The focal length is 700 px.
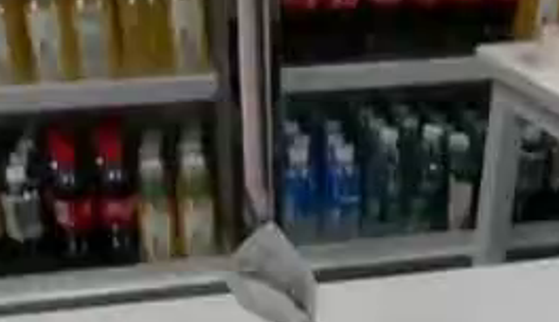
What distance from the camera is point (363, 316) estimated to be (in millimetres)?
406

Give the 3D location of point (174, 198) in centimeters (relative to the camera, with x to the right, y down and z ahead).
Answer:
(-18.3, 6.6, 122.8)

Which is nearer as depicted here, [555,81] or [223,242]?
[555,81]

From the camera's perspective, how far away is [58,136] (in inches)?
47.85

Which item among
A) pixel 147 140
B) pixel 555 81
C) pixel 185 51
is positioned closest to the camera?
pixel 555 81

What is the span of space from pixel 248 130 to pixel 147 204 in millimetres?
253

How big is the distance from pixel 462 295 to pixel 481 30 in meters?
0.89

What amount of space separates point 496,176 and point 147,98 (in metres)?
0.56

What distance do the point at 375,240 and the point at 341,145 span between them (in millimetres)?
184

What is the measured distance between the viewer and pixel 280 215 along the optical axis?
3.795 ft

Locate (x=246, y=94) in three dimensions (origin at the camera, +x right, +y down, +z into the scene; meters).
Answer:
(-0.048, -0.097, 1.042)

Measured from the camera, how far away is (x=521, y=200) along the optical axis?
131.2 cm

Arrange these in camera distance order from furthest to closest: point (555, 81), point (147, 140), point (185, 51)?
point (147, 140)
point (185, 51)
point (555, 81)

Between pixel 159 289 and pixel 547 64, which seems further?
pixel 159 289

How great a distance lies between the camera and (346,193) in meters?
1.24

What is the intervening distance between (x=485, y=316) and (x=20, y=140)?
105.3 cm

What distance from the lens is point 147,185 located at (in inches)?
46.45

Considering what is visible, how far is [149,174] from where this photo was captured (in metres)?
1.18

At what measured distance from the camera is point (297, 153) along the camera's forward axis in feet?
4.04

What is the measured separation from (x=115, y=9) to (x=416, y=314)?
84.5 centimetres

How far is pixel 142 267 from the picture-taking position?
3.930 ft

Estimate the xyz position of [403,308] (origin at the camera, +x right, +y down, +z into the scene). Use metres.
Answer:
(0.074, 0.088, 0.415)

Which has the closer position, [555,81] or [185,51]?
[555,81]
